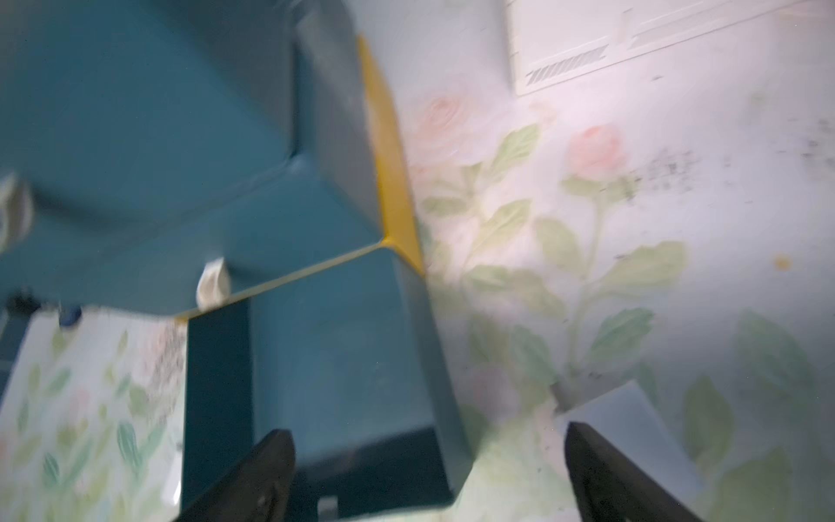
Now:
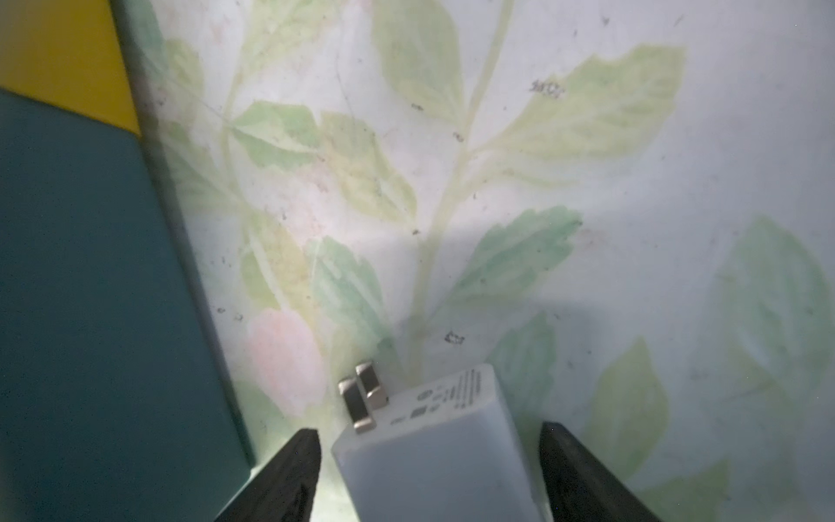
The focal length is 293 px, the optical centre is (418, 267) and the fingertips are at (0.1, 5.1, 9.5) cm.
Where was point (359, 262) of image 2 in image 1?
[535, 336]
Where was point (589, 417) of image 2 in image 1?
[685, 420]
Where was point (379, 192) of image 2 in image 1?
[544, 303]
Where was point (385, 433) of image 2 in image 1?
[583, 414]
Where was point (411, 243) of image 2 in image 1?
[563, 326]
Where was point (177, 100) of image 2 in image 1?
[437, 264]
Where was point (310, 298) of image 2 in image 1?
[508, 356]
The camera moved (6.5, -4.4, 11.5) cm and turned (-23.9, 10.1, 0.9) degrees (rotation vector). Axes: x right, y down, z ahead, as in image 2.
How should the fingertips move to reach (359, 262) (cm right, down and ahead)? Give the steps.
In image 1: (535, 336)
Lens distortion: small
Corrected for the turn = (535, 336) rotated by (23.9, -10.1, -0.9) degrees = (477, 210)
Shift in x = 477 - 359 = 118 px
Pixels from centre = 477 - 418 = 59 px
Depth = (focal length * move right - pixels from centre * move ahead) / shift = (293 * 6.5 - 59 * 11.5) / 118 = (1904.5 - 678.5) / 118 = 1226 / 118 = 10.4 cm
Right of the camera = (x - centre x) * depth / focal length = (359 - 418) * 10.4 / 293 = -2.1 cm
Down from the camera = (y - centre y) * depth / focal length = (262 - 267) * 10.4 / 293 = -0.2 cm
Offset = (right, down, depth) - fingertips = (-2.1, -0.2, 10.4) - (0.1, 5.1, 9.5) = (-2.2, -5.3, 0.9) cm
Between the fingers? no
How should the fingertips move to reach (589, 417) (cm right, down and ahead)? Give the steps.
In image 1: (685, 420)
Lens distortion: small
Corrected for the turn = (685, 420) rotated by (23.9, -10.1, -0.9) degrees = (583, 274)
Shift in y = 274 - 417 = -143 px
Pixels from centre = 274 - 267 = 7 px
Depth = (focal length * move down - pixels from centre * move ahead) / shift = (293 * (-4.4) - 7 * 11.5) / (-143) = (-1289.2 - 80.5) / (-143) = -1369.7 / (-143) = 9.6 cm
Right of the camera ≈ 5.6 cm
Down from the camera ≈ 4.6 cm
Offset = (right, down, depth) - fingertips = (5.6, 4.6, 9.6) - (0.1, 5.1, 9.5) = (5.5, -0.5, 0.1) cm
Between the fingers? no
